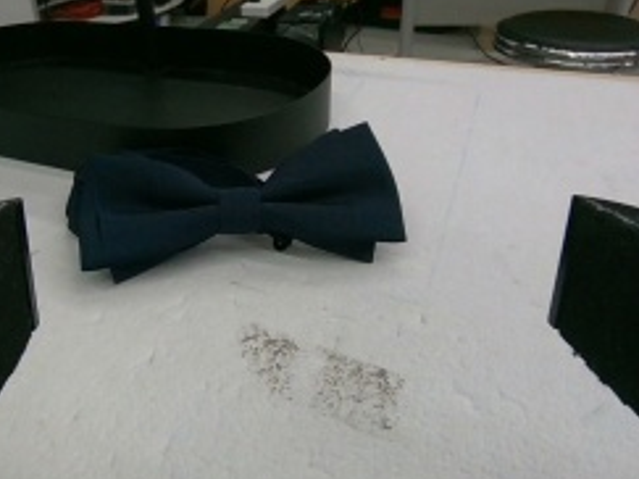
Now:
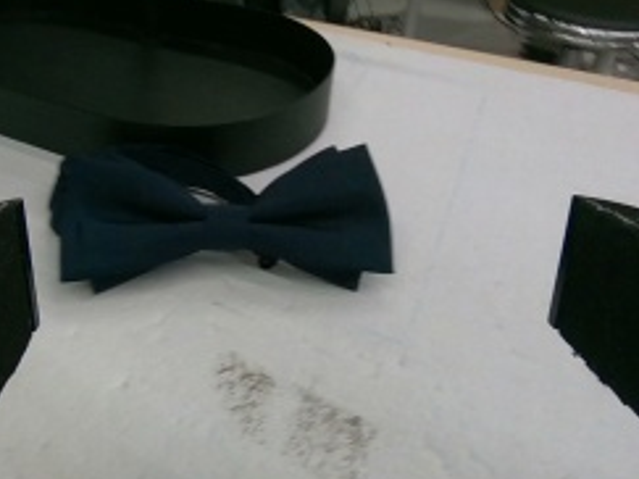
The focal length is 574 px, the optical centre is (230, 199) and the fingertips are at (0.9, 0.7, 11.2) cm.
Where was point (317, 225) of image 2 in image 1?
[327, 201]
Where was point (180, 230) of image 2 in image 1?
[194, 214]
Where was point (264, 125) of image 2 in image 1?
[268, 124]
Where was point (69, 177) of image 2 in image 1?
[84, 181]
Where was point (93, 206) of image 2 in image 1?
[108, 200]
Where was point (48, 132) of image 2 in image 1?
[63, 152]
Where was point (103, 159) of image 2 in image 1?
[113, 154]
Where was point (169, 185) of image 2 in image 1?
[180, 173]
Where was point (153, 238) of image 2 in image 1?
[169, 224]
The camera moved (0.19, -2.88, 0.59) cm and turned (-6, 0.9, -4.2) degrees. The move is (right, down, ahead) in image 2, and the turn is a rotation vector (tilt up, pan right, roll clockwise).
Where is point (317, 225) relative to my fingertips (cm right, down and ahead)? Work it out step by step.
Match in image 1: (327, 201)
Lens distortion: small
Corrected for the turn = (327, 201) rotated by (6, -0.9, 4.2) degrees = (320, 148)
Shift in y = 148 - 225 = -77 px
Pixels from centre = 148 - 199 = -51 px
Depth = (focal length · move down - pixels from centre · move ahead) / shift = (574 · (-2.88) - (-51) · 0.59) / (-77) = (-1653.12 - (-30.09)) / (-77) = -1623.03 / (-77) = 21.1 cm
Right of the camera = (x - centre x) · depth / focal length = (317 - 230) · 21.1 / 574 = 3.2 cm
Down from the camera = (y - centre y) · depth / focal length = (225 - 199) · 21.1 / 574 = 1.0 cm
From the fingertips = (right, down, depth) - fingertips = (3.2, 1.0, 21.1) - (0.9, 0.7, 11.2) = (2.3, 0.3, 9.9) cm
Between the fingers? no
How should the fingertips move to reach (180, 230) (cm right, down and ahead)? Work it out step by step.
Match in image 1: (194, 214)
Lens distortion: small
Corrected for the turn = (194, 214) rotated by (6, -0.9, 4.2) degrees = (186, 151)
Shift in y = 151 - 230 = -79 px
Pixels from centre = 151 - 199 = -48 px
Depth = (focal length · move down - pixels from centre · move ahead) / shift = (574 · (-2.88) - (-48) · 0.59) / (-79) = (-1653.12 - (-28.32)) / (-79) = -1624.8 / (-79) = 20.6 cm
Right of the camera = (x - centre x) · depth / focal length = (180 - 230) · 20.6 / 574 = -1.8 cm
Down from the camera = (y - centre y) · depth / focal length = (230 - 199) · 20.6 / 574 = 1.1 cm
From the fingertips = (right, down, depth) - fingertips = (-1.8, 1.1, 20.6) - (0.9, 0.7, 11.2) = (-2.7, 0.4, 9.4) cm
Between the fingers? no
